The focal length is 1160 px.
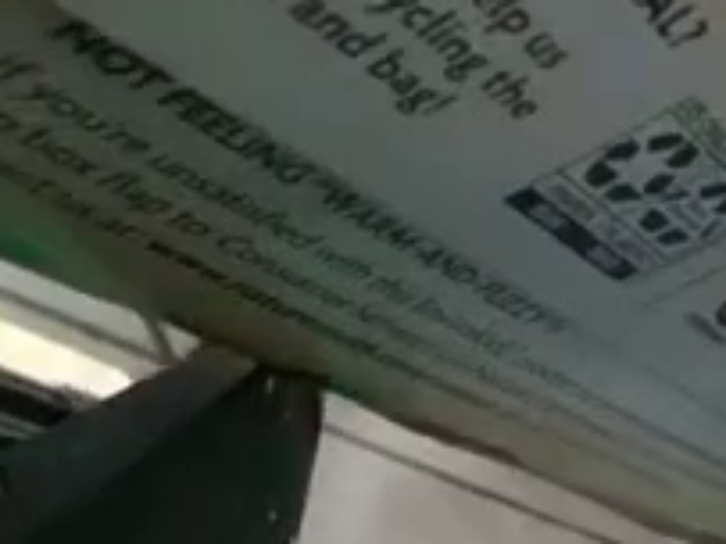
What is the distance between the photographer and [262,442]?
0.314 feet

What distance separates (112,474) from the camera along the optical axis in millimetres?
79

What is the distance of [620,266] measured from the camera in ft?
0.290

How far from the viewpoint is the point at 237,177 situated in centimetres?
7.8

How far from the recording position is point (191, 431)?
85mm

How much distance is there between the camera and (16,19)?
0.068 metres

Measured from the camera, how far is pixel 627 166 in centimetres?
7.9

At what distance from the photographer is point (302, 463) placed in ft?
0.350

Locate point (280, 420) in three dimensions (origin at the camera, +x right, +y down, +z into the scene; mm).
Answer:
(-6, 12, 100)

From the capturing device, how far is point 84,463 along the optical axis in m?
0.080
